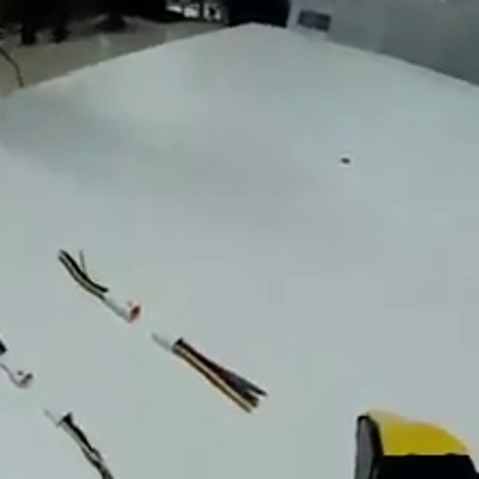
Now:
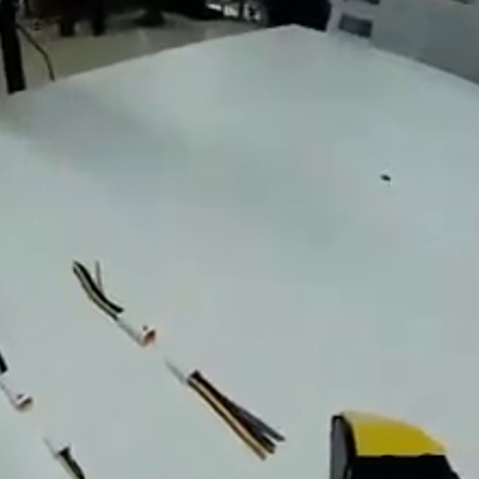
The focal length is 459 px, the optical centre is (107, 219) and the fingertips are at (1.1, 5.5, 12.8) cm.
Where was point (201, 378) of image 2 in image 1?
[185, 345]
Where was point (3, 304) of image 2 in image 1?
out of view
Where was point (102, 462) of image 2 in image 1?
[102, 425]
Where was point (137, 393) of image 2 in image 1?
[127, 362]
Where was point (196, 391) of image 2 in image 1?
[181, 356]
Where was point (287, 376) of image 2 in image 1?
[264, 340]
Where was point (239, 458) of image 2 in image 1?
[226, 413]
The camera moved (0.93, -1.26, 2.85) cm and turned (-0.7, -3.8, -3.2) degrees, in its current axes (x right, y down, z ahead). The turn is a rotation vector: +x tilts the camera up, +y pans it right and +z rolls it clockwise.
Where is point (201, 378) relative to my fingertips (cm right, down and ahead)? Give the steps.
Match in image 1: (185, 345)
Lens distortion: too large to triangulate
Estimated depth ≈ 25.3 cm
Right of the camera ≈ 5.5 cm
Down from the camera ≈ 9.3 cm
From the fingertips = (right, down, depth) - fingertips = (5.5, 9.3, 25.3) - (1.1, 5.5, 12.8) = (4.4, 3.8, 12.5) cm
Would the fingertips close on that exact spot? no
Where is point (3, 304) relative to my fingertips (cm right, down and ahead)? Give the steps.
Match in image 1: out of view, so can't triangulate
Estimated depth ≈ 31.5 cm
Right of the camera ≈ -7.4 cm
Down from the camera ≈ 6.0 cm
From the fingertips = (right, down, depth) - fingertips = (-7.4, 6.0, 31.5) - (1.1, 5.5, 12.8) = (-8.5, 0.5, 18.7) cm
Would the fingertips close on that exact spot? no
